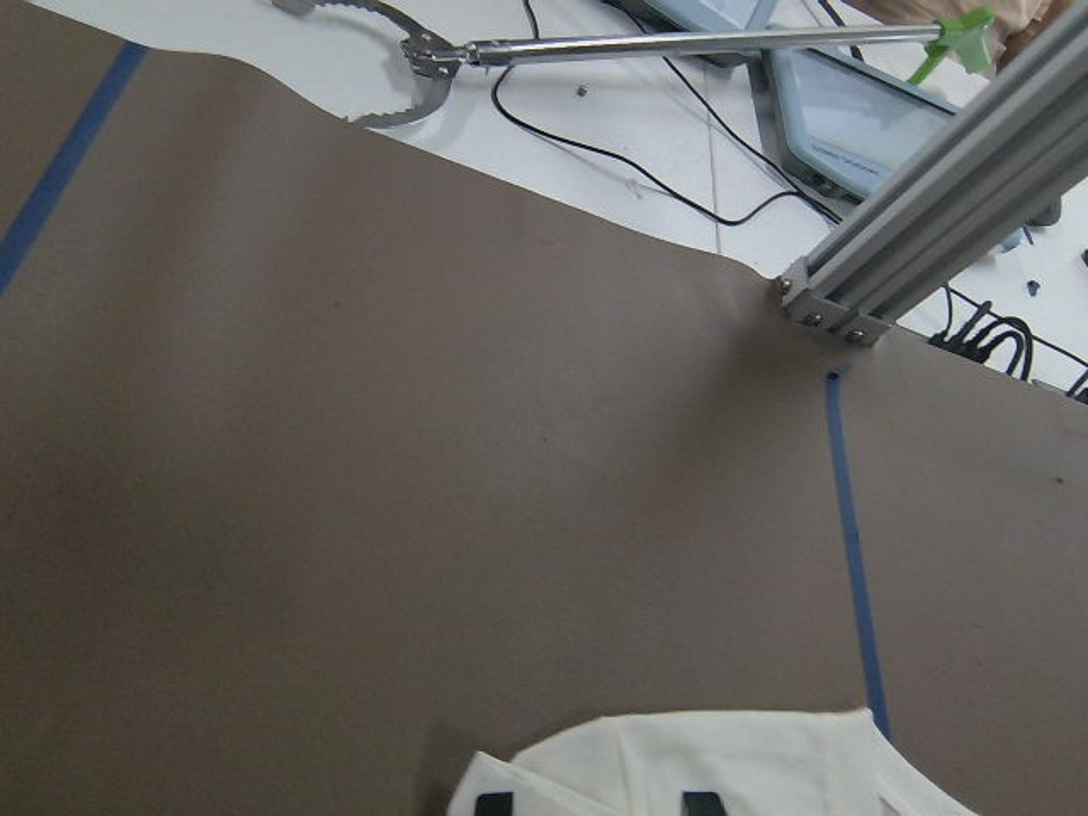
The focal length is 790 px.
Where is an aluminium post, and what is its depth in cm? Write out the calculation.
Location: (952, 211)
Edges: (926, 146), (1008, 234)
Size in pixels = sqrt((1008 - 926)^2 + (234 - 146)^2) = 120 px
Real size: about 6.3 cm
Depth = focal length * real size / size in pixels = 790 * 6.3 / 120 = 41.5 cm
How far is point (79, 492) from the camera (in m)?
0.266
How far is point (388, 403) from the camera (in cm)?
33.4
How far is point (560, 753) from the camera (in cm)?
29.4
